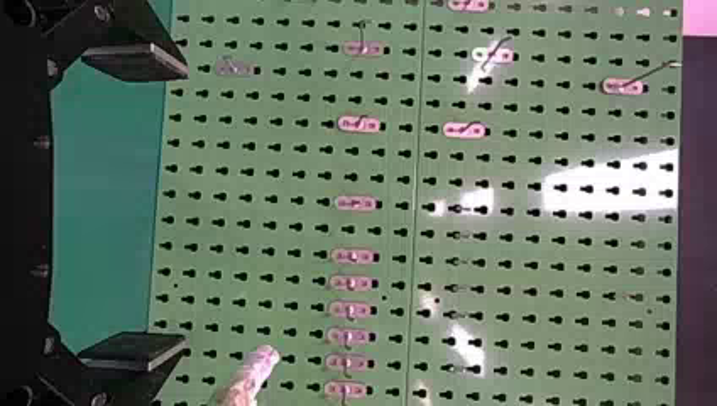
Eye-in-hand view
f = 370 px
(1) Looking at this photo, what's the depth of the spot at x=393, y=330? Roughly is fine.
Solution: 0.69m
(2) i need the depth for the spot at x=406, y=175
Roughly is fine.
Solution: 0.70m
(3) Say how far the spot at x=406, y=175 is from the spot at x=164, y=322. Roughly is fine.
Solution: 0.55m
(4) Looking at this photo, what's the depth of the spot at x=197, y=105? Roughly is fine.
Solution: 0.71m
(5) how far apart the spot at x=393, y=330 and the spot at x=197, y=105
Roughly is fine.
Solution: 0.58m
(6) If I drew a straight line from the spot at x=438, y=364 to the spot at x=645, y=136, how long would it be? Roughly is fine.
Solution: 0.59m
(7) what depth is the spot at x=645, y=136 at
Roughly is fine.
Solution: 0.69m
